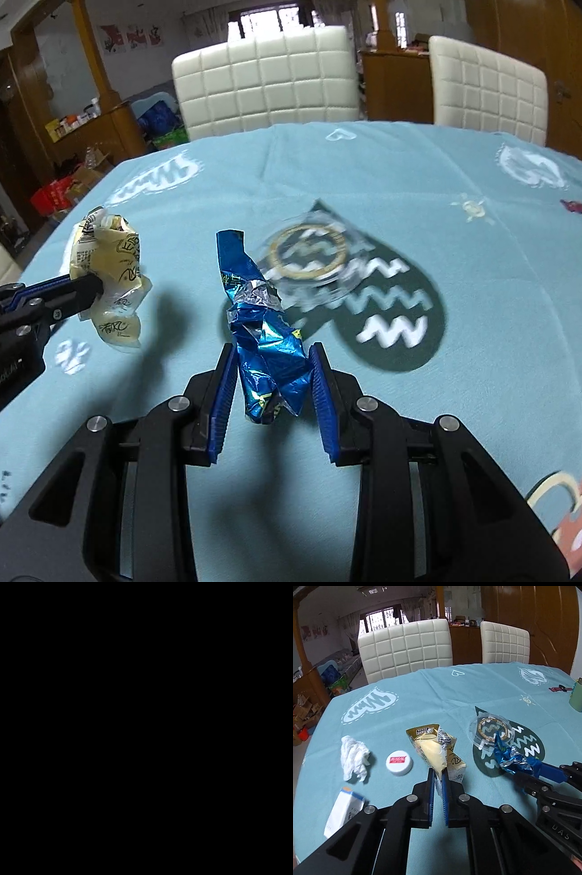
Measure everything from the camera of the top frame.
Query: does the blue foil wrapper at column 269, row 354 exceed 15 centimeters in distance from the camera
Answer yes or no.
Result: no
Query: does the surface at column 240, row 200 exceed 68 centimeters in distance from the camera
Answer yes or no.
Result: no
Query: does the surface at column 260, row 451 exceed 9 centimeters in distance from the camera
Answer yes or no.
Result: yes
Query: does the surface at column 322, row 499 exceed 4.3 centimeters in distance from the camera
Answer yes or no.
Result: yes
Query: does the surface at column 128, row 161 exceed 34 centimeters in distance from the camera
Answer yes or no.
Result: yes
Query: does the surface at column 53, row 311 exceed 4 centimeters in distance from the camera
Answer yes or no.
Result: yes
